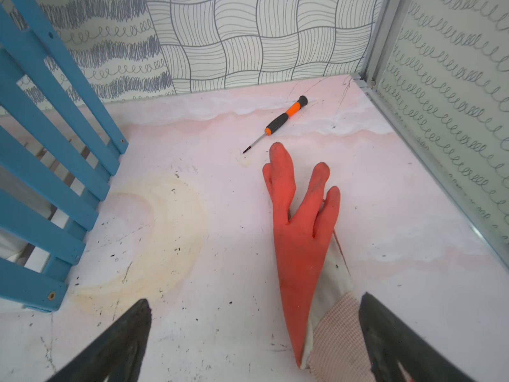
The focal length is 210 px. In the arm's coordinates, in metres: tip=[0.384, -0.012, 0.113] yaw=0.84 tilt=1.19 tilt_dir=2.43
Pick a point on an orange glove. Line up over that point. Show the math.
Orange glove: at (302, 235)
Spot straight below the gripper: (258, 345)
Gap right in the image ~ 0.041 m
Gap up in the image ~ 0.072 m
Image right, in the arm's axes = (cos(yaw), sin(yaw)) = (cos(0.84), sin(0.84)) = (0.667, 0.745)
Image up, in the arm's axes = (-sin(yaw), cos(yaw)) = (-0.745, 0.667)
Move = gap right * image right + gap up * image up = 0.041 * (0.667, 0.745) + 0.072 * (-0.745, 0.667) = (-0.026, 0.079) m
Goal = tip + move = (0.384, -0.012) + (-0.026, 0.079) = (0.358, 0.067) m
Length of the move = sqrt((-0.026)**2 + 0.079**2) = 0.083 m
Lined up before moving (within 0.02 m)? 0.083 >= 0.02, so no
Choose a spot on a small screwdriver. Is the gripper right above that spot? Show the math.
Small screwdriver: at (275, 125)
Spot straight below the gripper: (258, 345)
Gap right in the image ~ 0.028 m
Gap up in the image ~ 0.246 m
Image right, in the arm's axes = (cos(yaw), sin(yaw)) = (cos(0.84), sin(0.84)) = (0.667, 0.745)
Image up, in the arm's axes = (-sin(yaw), cos(yaw)) = (-0.745, 0.667)
Move = gap right * image right + gap up * image up = 0.028 * (0.667, 0.745) + 0.246 * (-0.745, 0.667) = (-0.165, 0.185) m
Goal = tip + move = (0.384, -0.012) + (-0.165, 0.185) = (0.219, 0.173) m
Length of the move = sqrt((-0.165)**2 + 0.185**2) = 0.248 m
Lined up (within 0.02 m)? 0.248 >= 0.02, so no
